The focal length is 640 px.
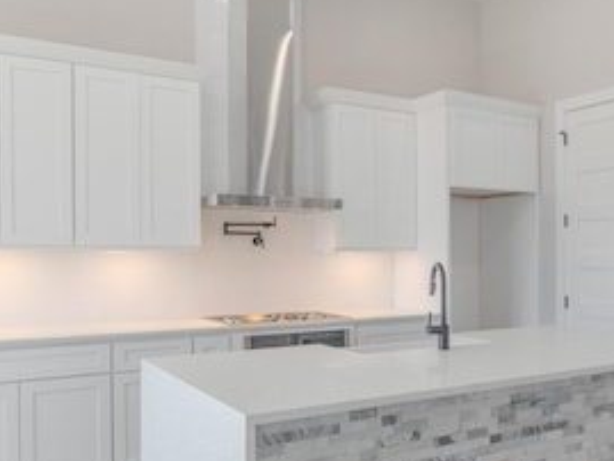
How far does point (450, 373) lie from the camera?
205 cm

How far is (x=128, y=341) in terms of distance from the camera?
358 centimetres

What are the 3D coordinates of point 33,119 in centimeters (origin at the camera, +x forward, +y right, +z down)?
(361, -145, -59)

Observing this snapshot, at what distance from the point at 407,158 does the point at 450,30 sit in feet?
4.74

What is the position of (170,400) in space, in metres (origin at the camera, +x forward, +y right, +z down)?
(2.17, -0.45, 0.57)

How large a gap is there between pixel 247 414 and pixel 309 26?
382 cm

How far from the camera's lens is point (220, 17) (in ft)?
14.6

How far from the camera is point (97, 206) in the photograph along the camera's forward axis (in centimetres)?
374

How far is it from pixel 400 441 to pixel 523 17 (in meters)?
4.03

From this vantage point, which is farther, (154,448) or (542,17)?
(542,17)

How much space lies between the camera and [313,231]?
15.5ft

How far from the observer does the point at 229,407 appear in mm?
1660

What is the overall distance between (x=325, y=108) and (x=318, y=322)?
1.53m

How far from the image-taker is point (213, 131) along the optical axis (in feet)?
14.5

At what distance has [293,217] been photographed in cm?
466

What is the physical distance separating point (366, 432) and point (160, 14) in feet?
10.6

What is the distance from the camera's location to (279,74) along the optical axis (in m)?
4.43

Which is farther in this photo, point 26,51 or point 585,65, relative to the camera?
point 585,65

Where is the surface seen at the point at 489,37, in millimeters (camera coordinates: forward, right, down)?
(5435, 1587, -1654)

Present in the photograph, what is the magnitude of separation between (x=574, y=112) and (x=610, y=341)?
2.32 m

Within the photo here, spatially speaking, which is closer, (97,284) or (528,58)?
(97,284)

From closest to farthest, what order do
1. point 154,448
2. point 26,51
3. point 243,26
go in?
point 154,448 < point 26,51 < point 243,26

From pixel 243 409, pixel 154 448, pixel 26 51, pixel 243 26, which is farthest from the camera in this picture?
pixel 243 26
